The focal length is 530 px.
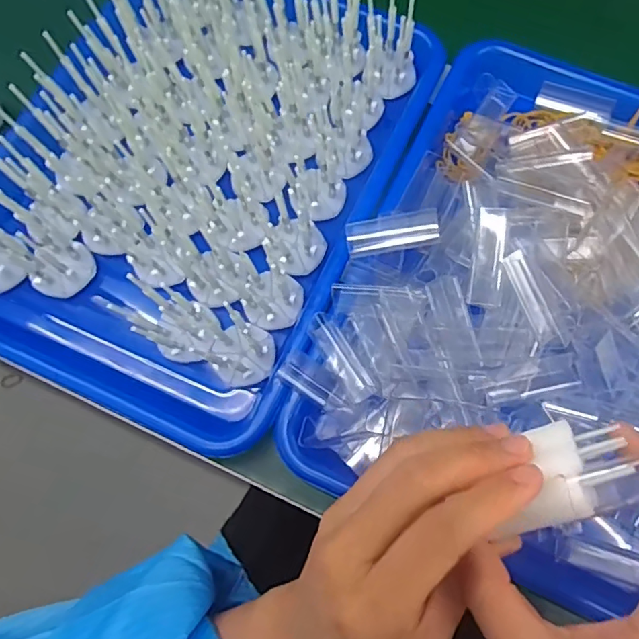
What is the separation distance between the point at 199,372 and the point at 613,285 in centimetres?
26.1

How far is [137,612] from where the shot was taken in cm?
27.5

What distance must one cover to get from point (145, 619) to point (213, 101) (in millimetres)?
339

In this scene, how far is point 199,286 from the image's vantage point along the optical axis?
0.347 m

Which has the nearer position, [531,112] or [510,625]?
[510,625]

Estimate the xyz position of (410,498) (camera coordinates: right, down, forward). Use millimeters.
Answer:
(34, 64, 189)

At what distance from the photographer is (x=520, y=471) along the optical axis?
0.190 m

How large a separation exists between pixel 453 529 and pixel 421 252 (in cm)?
18.3

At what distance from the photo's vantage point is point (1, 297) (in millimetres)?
377

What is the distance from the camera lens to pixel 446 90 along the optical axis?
1.208 ft

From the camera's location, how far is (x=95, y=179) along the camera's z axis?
1.244 ft

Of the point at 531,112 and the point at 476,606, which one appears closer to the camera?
the point at 476,606

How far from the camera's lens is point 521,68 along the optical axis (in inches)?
14.25

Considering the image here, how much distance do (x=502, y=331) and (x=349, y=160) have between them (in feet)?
0.536

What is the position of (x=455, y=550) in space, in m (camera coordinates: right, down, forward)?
(0.047, 0.078, 0.179)

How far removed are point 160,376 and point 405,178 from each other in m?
0.203

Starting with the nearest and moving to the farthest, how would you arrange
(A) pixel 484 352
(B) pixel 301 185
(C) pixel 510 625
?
(C) pixel 510 625, (A) pixel 484 352, (B) pixel 301 185

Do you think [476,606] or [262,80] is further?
[262,80]

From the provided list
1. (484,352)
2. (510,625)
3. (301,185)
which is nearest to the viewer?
(510,625)

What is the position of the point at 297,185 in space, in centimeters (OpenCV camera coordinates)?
(-1.2, -9.0, 35.6)

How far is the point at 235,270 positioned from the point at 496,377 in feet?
0.569

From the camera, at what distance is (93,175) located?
378 mm

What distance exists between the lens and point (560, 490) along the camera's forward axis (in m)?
0.192
